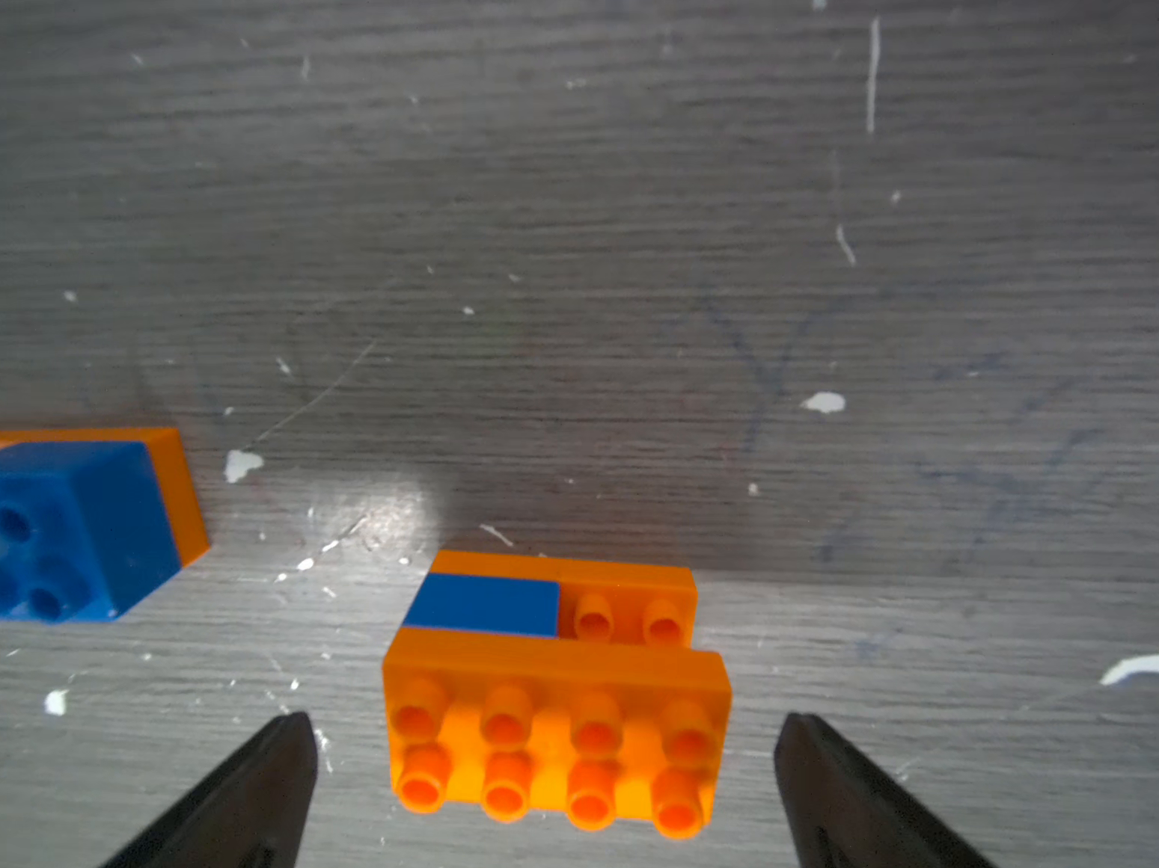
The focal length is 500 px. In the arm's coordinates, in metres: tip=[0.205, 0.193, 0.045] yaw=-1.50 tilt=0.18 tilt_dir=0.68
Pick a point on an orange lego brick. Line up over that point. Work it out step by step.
Orange lego brick: at (623, 602)
Spot straight below the gripper: (565, 737)
Gap right in the image ≈ 0.010 m
Gap up in the image ≈ 0.015 m
Image right, in the arm's axes = (cos(yaw), sin(yaw)) = (cos(-1.50), sin(-1.50)) = (0.071, -0.997)
Image up, in the arm's axes = (-sin(yaw), cos(yaw)) = (0.997, 0.071)
Move = gap right × image right + gap up × image up = 0.010 × (0.071, -0.997) + 0.015 × (0.997, 0.071) = (0.016, -0.009) m
Goal = tip + move = (0.205, 0.193) + (0.016, -0.009) = (0.221, 0.184) m
Distance to move = √(0.016² + (-0.009)²) = 0.018 m
Already lined up (within 0.02 m)? 0.018 < 0.02, so yes
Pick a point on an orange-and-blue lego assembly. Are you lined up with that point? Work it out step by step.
Orange-and-blue lego assembly: at (578, 721)
Spot straight below the gripper: (565, 737)
Gap right in the image ≈ 0.003 m
Gap up in the image ≈ 0.012 m
Image right, in the arm's axes = (cos(yaw), sin(yaw)) = (cos(-1.50), sin(-1.50)) = (0.071, -0.997)
Image up, in the arm's axes = (-sin(yaw), cos(yaw)) = (0.997, 0.071)
Move = gap right × image right + gap up × image up = 0.003 × (0.071, -0.997) + 0.012 × (0.997, 0.071) = (0.012, -0.002) m
Goal = tip + move = (0.205, 0.193) + (0.012, -0.002) = (0.217, 0.191) m
Distance to move = √(0.012² + (-0.002)²) = 0.012 m
Lined up (within 0.02 m)? 0.012 < 0.02, so yes
